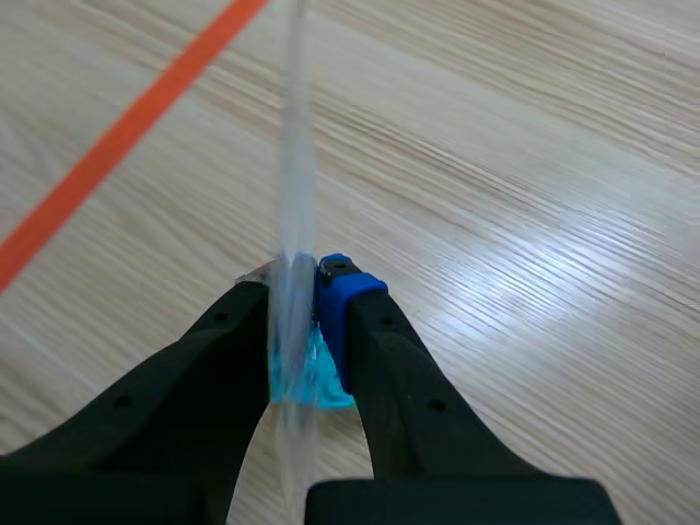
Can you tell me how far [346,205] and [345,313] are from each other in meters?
0.119

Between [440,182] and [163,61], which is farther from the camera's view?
[163,61]

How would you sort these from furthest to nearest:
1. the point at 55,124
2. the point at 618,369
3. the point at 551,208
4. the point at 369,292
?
the point at 55,124
the point at 551,208
the point at 618,369
the point at 369,292

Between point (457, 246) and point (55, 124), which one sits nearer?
point (457, 246)

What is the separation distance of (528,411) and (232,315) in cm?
14.5

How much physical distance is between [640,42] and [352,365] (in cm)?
27.0

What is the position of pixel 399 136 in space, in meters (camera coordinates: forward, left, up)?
(0.231, -0.024, 0.067)

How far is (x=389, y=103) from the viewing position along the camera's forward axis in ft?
0.782

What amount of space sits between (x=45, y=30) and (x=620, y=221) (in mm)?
352

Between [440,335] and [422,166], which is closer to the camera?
[440,335]

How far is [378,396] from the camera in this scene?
0.082 m

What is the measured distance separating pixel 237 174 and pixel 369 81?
0.302ft

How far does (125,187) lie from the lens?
224 millimetres

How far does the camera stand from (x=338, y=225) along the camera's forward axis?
0.702 ft

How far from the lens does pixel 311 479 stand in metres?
0.174

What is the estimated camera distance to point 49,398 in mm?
188

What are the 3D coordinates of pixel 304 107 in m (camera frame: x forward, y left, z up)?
(0.238, 0.029, 0.085)

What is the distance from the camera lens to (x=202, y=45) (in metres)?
0.255

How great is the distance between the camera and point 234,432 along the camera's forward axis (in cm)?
9.3

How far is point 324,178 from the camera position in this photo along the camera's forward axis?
0.732 ft

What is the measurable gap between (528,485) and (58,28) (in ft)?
1.123

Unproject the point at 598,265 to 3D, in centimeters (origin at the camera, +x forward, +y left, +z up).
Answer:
(20.4, -11.7, -0.2)

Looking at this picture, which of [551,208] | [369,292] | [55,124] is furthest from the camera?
[55,124]
